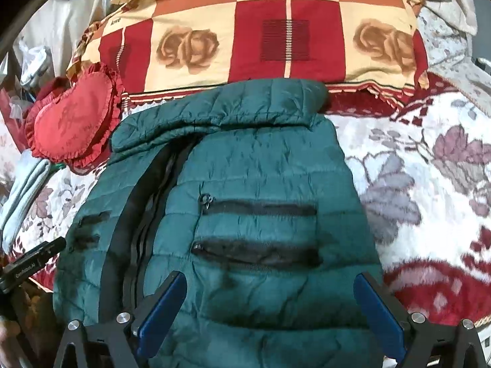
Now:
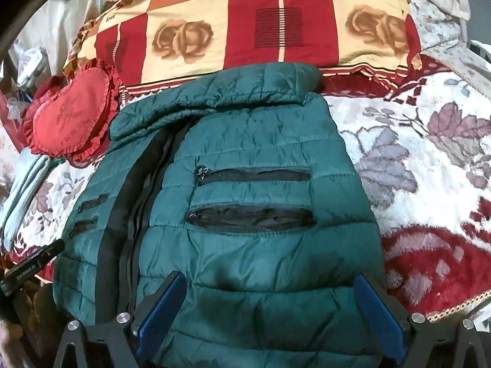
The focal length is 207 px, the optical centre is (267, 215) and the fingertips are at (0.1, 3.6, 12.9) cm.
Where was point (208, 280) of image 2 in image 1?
[214, 314]
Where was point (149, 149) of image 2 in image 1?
[152, 168]
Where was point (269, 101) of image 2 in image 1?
[275, 122]
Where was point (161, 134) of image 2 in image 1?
[164, 151]
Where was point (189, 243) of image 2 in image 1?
[194, 276]
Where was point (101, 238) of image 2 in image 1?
[103, 260]
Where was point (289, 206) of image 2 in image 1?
[295, 245]
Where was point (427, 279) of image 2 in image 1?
[424, 311]
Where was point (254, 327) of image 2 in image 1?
[258, 359]
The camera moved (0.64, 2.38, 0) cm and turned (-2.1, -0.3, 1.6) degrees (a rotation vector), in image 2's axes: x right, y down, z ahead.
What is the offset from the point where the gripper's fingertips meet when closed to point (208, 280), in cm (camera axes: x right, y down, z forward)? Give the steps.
Match in image 1: (214, 314)
Lens distortion: too large to triangulate
Depth by eye ~ 14.8 cm
Right of the camera ~ -4.4 cm
Down from the camera ~ 4.9 cm
Offset = (right, down, depth) - fingertips = (-4.4, 4.9, 14.8) - (0.1, 3.6, 12.9) = (-4.5, 1.3, 1.9) cm
Would the fingertips close on that exact spot? maybe
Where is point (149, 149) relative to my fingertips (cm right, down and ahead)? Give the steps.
Match in image 1: (152, 168)
Lens distortion: too large to triangulate
Depth by eye ~ 24.9 cm
Right of the camera ~ -16.7 cm
Down from the camera ~ -9.4 cm
Offset = (right, down, depth) - fingertips = (-16.7, -9.4, 24.9) - (0.1, 3.6, 12.9) = (-16.8, -13.0, 12.0) cm
Would the fingertips close on that exact spot? no
